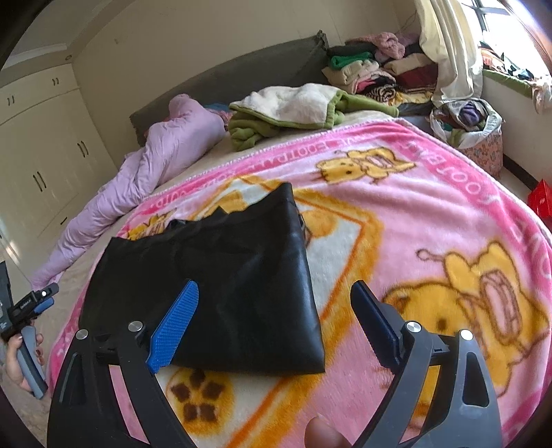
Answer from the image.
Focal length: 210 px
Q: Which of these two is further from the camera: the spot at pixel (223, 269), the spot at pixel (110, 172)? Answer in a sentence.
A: I'd go with the spot at pixel (110, 172).
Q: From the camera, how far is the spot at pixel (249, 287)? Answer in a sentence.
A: It's about 21 centimetres away.
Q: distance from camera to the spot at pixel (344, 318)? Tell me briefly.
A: 19 centimetres, roughly.
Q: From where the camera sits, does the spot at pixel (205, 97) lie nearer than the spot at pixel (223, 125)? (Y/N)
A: N
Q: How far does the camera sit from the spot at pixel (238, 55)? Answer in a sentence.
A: The camera is 157 centimetres from the spot at pixel (238, 55).
